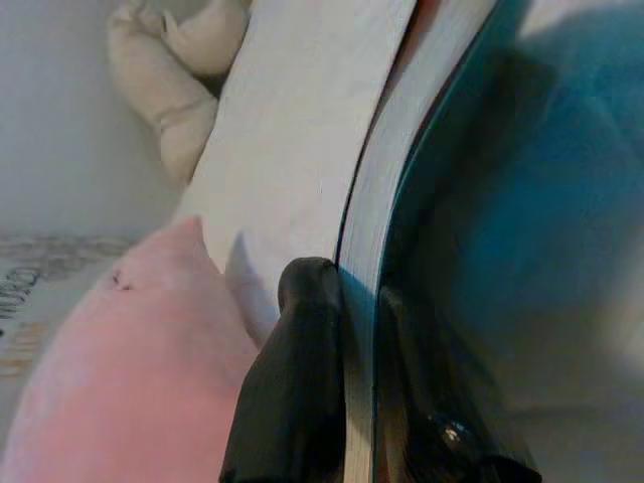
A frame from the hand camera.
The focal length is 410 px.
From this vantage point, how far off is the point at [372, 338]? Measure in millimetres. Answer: 82
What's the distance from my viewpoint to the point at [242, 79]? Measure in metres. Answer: 0.824
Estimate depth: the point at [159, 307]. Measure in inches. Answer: 11.9
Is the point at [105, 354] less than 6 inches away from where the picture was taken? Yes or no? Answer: no
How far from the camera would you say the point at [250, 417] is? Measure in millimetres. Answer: 61
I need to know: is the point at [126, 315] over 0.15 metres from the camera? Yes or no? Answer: yes
